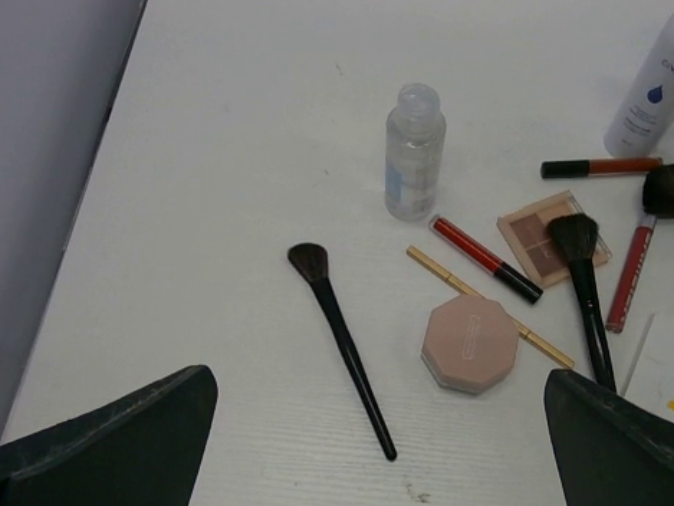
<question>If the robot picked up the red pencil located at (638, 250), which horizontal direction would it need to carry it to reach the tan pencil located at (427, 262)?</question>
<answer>left</answer>
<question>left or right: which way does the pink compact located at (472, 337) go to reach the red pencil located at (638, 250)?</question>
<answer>right</answer>
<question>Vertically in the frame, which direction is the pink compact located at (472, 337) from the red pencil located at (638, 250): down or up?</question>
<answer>down</answer>
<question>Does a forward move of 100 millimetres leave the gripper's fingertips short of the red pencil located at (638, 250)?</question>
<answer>yes</answer>
